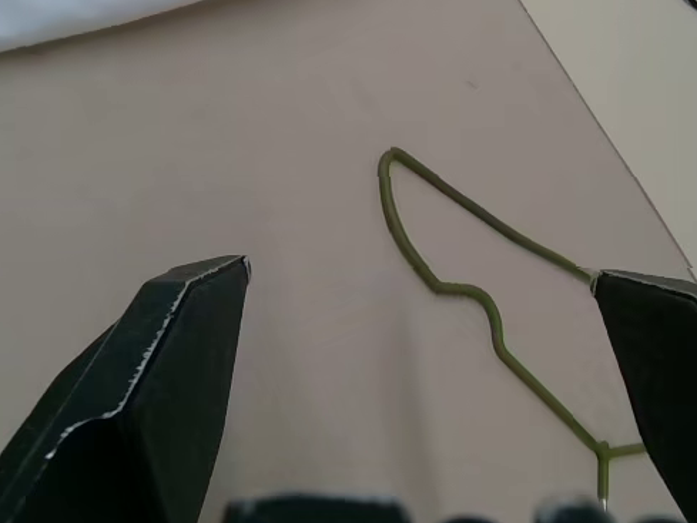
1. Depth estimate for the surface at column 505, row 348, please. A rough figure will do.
Around 23 cm.
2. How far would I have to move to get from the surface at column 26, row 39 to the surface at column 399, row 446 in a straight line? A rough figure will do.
Around 17 cm.
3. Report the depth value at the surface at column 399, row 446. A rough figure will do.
Around 19 cm.
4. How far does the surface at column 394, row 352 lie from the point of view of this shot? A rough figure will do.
Around 20 cm.
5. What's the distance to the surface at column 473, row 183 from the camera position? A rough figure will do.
Around 25 cm.
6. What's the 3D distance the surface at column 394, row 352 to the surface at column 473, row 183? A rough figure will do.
Around 9 cm.
